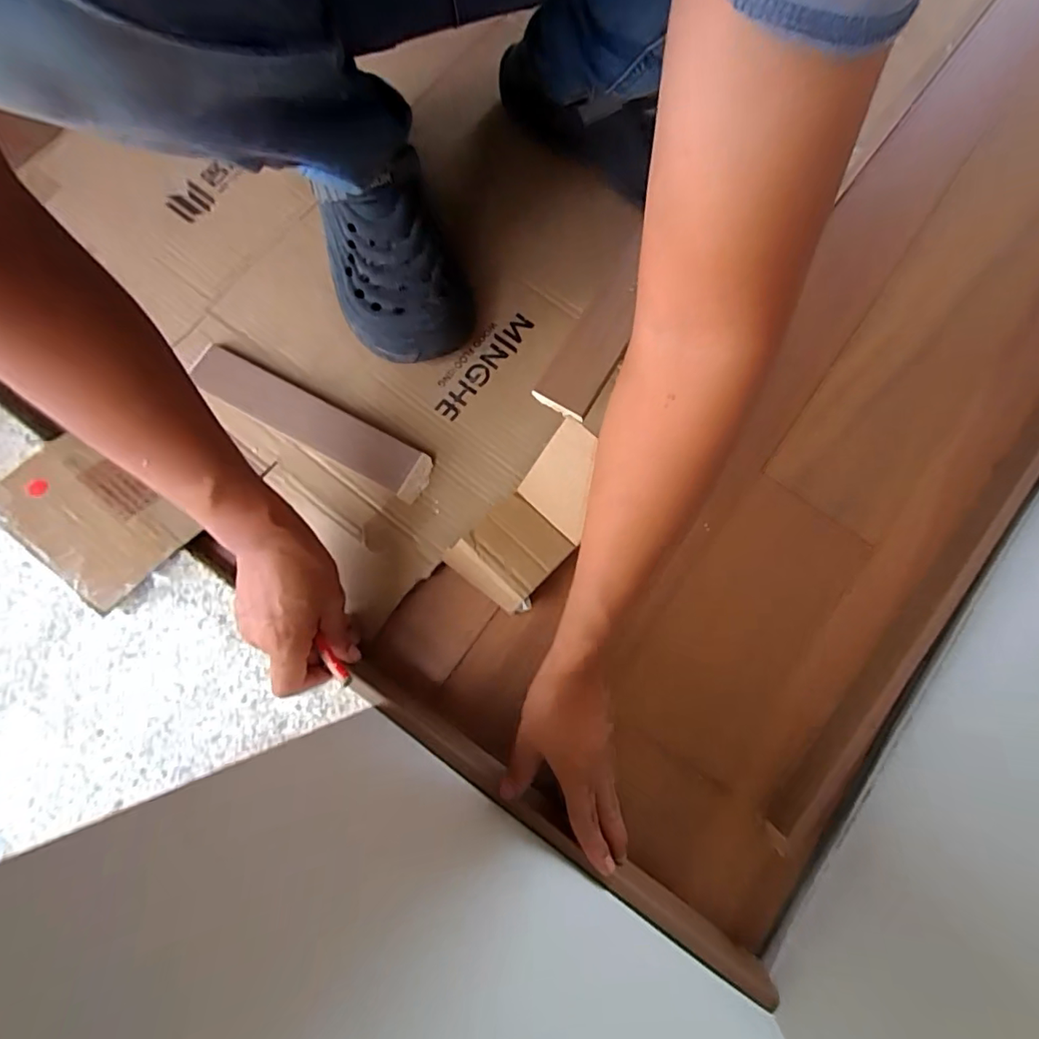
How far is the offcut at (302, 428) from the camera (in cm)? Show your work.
Endpoints: (196, 363), (427, 485)
True size ≈ 26.0 cm
Size in the image = √((427 − 196)² + (485 − 363)²) = 261 px
Focal length ≈ 540 px
Distance from the camera = focal length × true size / size in the image = 540 × 26.0 / 261 = 53.8 cm
